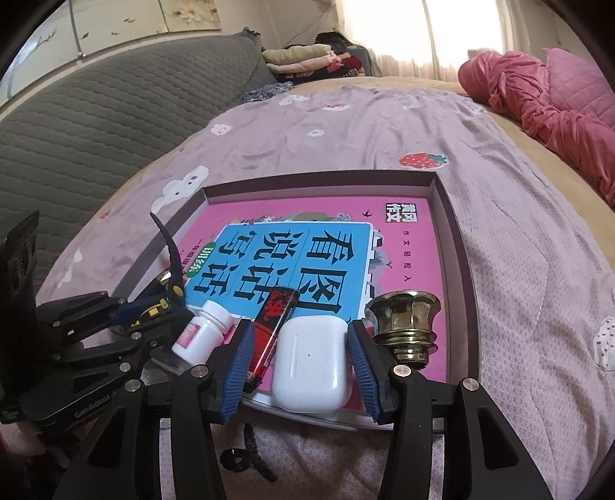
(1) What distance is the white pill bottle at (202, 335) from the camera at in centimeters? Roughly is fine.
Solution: 15
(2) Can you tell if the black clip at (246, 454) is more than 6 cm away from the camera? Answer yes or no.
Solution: Yes.
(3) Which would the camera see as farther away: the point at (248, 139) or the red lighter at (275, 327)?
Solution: point at (248, 139)
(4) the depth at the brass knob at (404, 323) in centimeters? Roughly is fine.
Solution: 10
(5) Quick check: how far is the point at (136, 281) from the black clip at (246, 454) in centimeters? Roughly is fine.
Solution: 21
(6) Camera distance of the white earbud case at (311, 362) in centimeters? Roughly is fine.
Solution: 12
